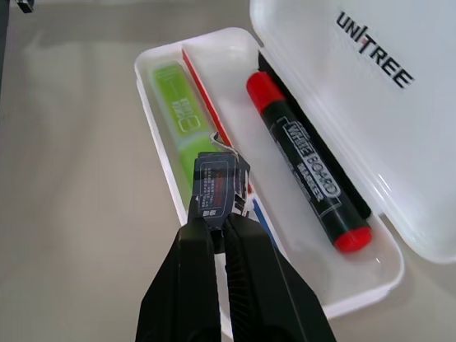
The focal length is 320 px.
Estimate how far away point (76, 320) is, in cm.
17.0
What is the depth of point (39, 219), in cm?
20.5
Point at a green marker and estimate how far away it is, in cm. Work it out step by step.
Position in the image: (190, 128)
Endpoints: (170, 129), (205, 116)
Apparent span = sqrt((205 - 170)**2 + (129 - 116)**2) = 37 px
Real span ~ 2.2 cm
Depth = focal length * real span / apparent span = 320 * 2.2 / 37 = 19.0 cm
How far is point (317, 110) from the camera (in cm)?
17.6
